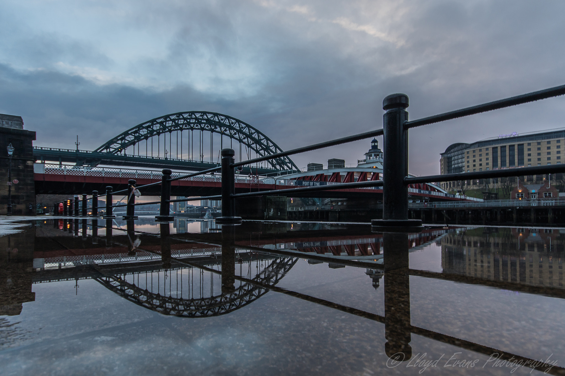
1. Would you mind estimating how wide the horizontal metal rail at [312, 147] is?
5 centimeters
